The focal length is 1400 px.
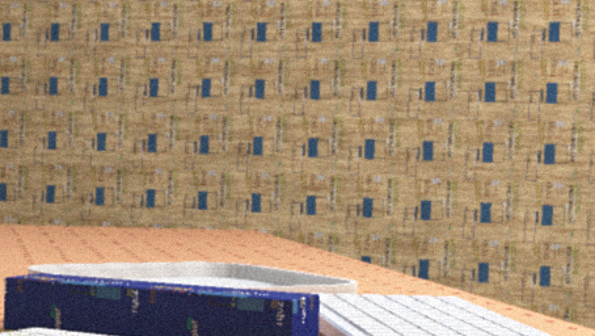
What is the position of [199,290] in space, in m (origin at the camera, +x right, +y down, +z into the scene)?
(-0.060, 0.076, 0.861)

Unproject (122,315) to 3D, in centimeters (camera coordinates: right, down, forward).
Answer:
(-10.9, 9.2, 86.9)

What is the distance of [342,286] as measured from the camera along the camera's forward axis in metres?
1.134

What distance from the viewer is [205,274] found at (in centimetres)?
131.4

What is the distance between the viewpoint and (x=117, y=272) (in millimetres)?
1263

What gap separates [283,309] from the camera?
32.63 inches

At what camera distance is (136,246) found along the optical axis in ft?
5.793

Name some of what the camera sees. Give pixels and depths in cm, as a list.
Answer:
- box (167, 313): 85.8 cm

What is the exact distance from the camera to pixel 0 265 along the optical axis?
1397mm

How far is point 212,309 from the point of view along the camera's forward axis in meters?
0.846

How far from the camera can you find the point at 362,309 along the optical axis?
95.9 cm
